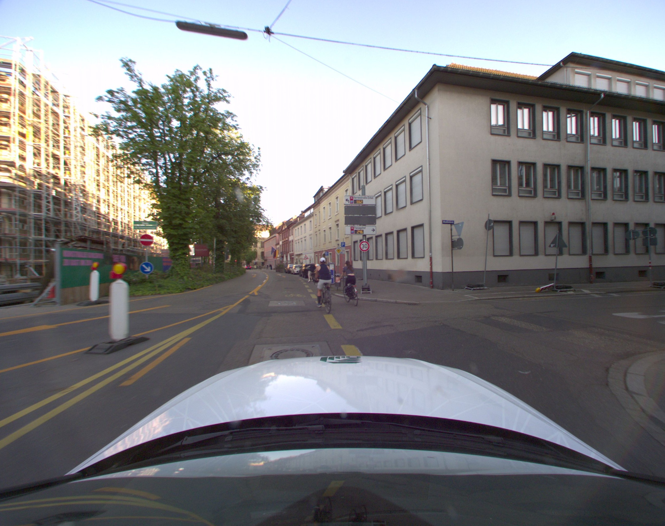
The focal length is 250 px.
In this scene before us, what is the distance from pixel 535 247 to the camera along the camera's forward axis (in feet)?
48.8

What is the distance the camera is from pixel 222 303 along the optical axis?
925 cm

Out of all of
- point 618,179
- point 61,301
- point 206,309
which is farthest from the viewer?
point 618,179

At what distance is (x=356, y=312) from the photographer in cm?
775

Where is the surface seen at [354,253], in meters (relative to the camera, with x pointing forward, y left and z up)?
(26.64, -1.83, 0.80)

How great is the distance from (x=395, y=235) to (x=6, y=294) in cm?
1912

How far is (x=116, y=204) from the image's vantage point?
4149 cm

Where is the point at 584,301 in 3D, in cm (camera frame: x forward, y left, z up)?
(944, -936, -148)

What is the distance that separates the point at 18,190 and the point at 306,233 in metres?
34.7

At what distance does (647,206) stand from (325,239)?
3095cm

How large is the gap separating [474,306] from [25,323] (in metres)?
12.8

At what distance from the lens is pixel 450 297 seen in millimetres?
11227

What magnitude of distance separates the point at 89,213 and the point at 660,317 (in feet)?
152

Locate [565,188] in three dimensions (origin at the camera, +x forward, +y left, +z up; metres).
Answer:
(15.20, -13.92, 4.40)

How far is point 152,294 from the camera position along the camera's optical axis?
11857 mm

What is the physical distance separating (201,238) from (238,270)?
1908cm

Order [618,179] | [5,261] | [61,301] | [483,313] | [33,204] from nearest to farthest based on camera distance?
[483,313]
[61,301]
[618,179]
[5,261]
[33,204]

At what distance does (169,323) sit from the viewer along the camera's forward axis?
6.26 metres

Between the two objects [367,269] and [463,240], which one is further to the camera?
[367,269]

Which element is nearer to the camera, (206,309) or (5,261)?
(206,309)

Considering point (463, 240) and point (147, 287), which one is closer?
point (147, 287)

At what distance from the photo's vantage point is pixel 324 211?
37.8 m

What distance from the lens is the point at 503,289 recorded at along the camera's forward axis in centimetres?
1302
